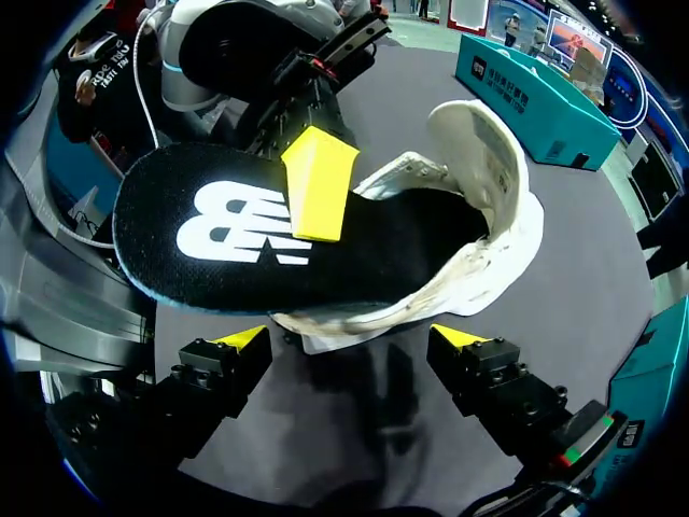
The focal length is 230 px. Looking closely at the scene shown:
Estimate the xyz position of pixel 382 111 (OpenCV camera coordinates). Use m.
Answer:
(0.059, -0.239, 0.348)

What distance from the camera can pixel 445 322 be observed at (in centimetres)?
19.2

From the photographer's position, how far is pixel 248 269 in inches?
2.39

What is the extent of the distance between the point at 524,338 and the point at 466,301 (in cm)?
9.9

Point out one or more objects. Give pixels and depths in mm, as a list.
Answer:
- insole (216,253): 55 mm

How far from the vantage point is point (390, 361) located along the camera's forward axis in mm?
180

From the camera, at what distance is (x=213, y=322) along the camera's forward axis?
20.3cm

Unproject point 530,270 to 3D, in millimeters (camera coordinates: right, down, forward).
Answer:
(212, 28, 204)

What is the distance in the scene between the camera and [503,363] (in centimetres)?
6.7

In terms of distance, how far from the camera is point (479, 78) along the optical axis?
350 millimetres

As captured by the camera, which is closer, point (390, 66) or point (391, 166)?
point (391, 166)

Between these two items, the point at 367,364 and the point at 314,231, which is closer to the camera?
the point at 314,231

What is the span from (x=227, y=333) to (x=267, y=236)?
186mm

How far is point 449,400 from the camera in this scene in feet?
0.517

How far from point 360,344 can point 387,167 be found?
0.147 m

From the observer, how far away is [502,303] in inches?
7.60

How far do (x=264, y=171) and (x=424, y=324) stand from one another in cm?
18.3

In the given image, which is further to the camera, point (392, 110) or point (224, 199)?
point (392, 110)
